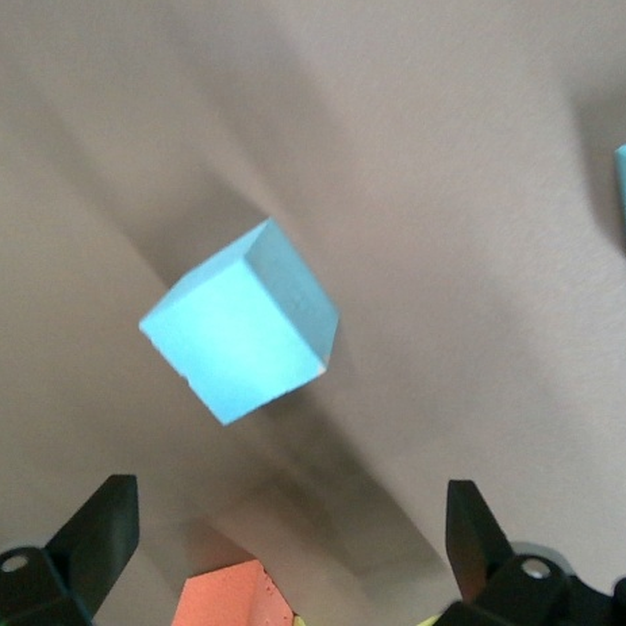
Input: So in this frame, is the gripper off to the right or the left of the light blue block seen at 245,327?
Output: right
Input: Could you check whether the reddish-orange block seen at 238,595 is right or left of the gripper in this image?
Output: left
Input: hey, quick one: if someone slid the light blue block seen at 245,327 over to the reddish-orange block seen at 238,595, would it be getting closer to the camera or farther from it?
Output: farther
Input: The light blue block seen at 245,327 remains still. In the picture, must the reddish-orange block seen at 238,595 travel down or up to get to it?
Output: up
